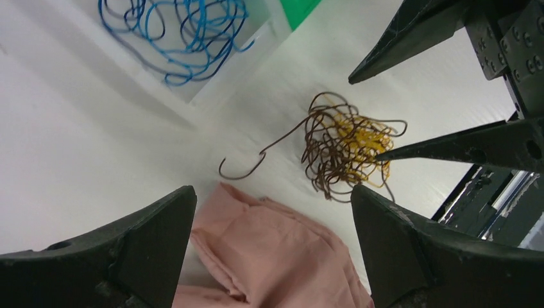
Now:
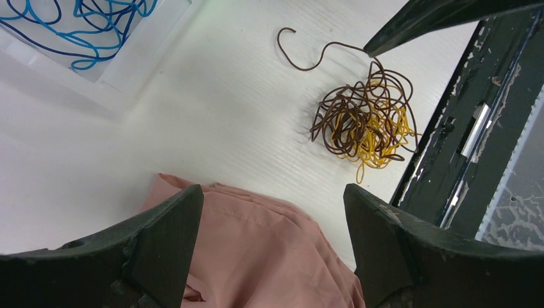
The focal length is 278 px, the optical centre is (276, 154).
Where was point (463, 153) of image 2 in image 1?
[494, 206]
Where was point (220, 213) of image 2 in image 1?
[265, 225]
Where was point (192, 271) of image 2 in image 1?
[235, 270]
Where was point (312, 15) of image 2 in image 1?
hidden
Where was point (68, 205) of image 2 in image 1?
[141, 196]
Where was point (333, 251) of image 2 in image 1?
[356, 274]
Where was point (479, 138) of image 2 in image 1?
[513, 195]
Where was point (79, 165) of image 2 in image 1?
[155, 164]
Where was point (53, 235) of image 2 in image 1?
hidden
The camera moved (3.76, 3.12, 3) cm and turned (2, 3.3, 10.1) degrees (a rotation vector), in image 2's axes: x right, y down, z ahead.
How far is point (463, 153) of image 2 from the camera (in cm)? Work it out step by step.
Match in image 1: (494, 206)
Lens distortion: small
Without the rotation = (494, 206) rotated by (-2, -3.3, -10.1) degrees = (476, 177)
Parallax in y = 177 - 153 = 24 px
Pixels from centre = 177 - 154 = 23 px
Depth = (focal length * move down - pixels from centre * move ahead) / parallax = (278 * 3.12 - 23 * 3) / 24 = (867.36 - 69) / 24 = 798.36 / 24 = 33.3 cm
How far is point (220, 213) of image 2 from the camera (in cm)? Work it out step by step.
Match in image 1: (265, 225)
Lens distortion: small
Without the rotation = (265, 225) rotated by (-2, -3.3, -10.1) degrees = (262, 238)
Parallax in x = 262 - 220 = 42 px
Pixels from centre = 262 - 276 = -14 px
Depth = (focal length * move right - pixels from centre * move ahead) / parallax = (278 * 3.76 - (-14) * 3) / 42 = (1045.28 - (-42)) / 42 = 1087.28 / 42 = 25.9 cm
